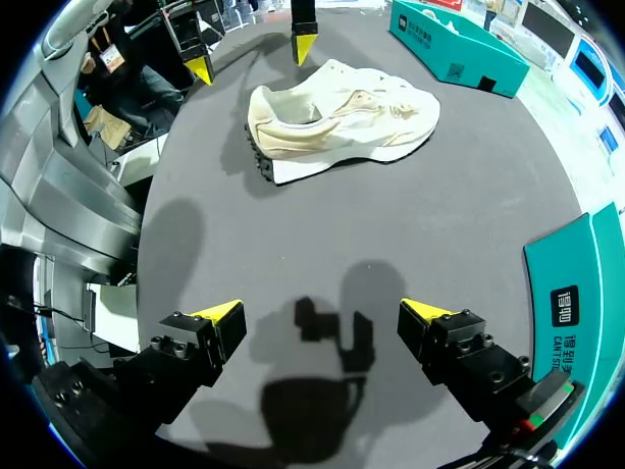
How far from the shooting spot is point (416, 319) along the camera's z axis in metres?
0.09

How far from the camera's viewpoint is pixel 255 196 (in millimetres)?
283

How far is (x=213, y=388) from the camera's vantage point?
205mm

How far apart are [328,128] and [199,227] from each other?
21.6cm

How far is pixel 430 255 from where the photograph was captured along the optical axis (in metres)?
0.23

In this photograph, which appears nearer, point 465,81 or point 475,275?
point 475,275

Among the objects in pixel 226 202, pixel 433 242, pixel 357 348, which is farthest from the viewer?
pixel 226 202

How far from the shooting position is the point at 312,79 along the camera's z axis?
0.22 meters

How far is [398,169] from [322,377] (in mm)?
282

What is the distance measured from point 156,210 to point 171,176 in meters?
0.07

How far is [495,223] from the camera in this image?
0.767 feet

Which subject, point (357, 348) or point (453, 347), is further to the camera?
point (357, 348)

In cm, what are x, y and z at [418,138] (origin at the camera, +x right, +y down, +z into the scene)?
(14.6, -13.3, 25.3)

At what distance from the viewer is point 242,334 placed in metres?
0.11

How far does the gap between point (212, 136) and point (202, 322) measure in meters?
0.36

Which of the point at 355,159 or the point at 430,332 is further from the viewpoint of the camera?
the point at 355,159

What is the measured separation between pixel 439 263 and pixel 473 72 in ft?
1.54

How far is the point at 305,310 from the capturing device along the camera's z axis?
23.1 centimetres

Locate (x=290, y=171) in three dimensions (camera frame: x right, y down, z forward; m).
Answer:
(-0.030, -0.082, 0.276)

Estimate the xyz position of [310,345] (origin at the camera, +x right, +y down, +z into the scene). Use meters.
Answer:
(-0.003, 0.123, 0.218)

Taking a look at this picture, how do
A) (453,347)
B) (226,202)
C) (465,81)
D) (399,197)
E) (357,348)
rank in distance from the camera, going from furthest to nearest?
(465,81), (226,202), (399,197), (357,348), (453,347)

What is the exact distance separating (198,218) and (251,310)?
0.499 ft

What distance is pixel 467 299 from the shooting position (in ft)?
0.69
